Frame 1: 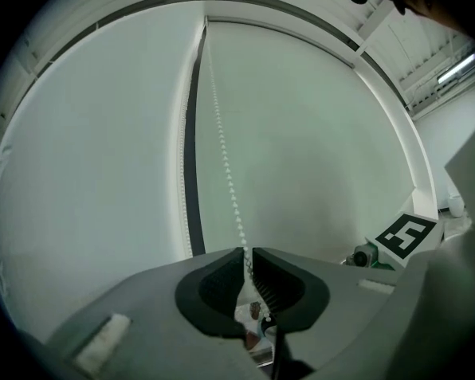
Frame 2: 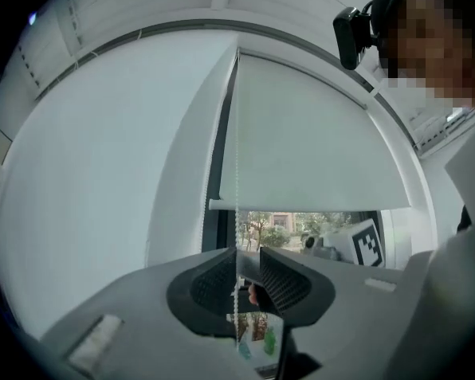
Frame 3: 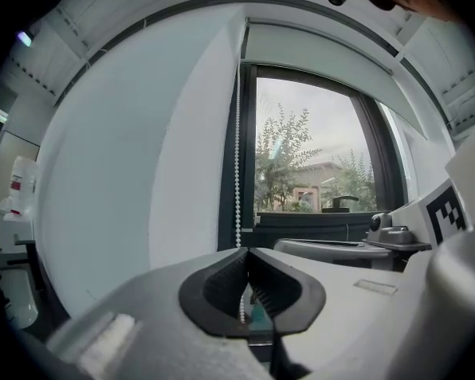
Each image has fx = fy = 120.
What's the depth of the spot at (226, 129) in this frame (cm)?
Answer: The camera is 32.4 cm from the spot at (226, 129).
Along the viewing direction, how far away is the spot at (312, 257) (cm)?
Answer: 7.8 cm, roughly.
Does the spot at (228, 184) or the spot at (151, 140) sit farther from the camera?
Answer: The spot at (228, 184), it's more distant.
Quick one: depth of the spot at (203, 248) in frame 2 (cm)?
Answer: Roughly 25.6 cm from the viewpoint.
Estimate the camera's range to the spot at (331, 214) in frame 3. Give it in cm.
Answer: 31.6 cm.
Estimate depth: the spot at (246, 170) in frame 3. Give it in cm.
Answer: Approximately 34.6 cm.
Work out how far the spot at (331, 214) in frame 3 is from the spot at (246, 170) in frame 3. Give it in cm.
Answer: Close to 30.8 cm.
